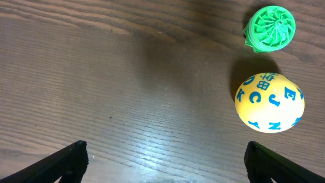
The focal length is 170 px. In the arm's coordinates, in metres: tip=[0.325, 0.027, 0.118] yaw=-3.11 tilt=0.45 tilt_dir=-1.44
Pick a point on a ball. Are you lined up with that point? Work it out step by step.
Ball: pixel (269, 102)
Where the gripper would land: (167, 115)
Gap right in the image: about 0.099 m
Gap up in the image: about 0.024 m
Image right, in the arm's axes = (cos(yaw), sin(yaw)) = (cos(-3.11), sin(-3.11)) = (-1.000, -0.032)
Image up, in the arm's axes = (-sin(yaw), cos(yaw)) = (0.032, -1.000)
Move = gap right * image right + gap up * image up = 0.099 * (-1.000, -0.032) + 0.024 * (0.032, -1.000) = (-0.098, -0.027) m
Goal = tip + move = (0.325, 0.027) + (-0.098, -0.027) = (0.227, 0.000) m
Length of the move = sqrt((-0.098)^2 + (-0.027)^2) = 0.102 m
Lined up (within 0.02 m)? 0.102 >= 0.02, so no
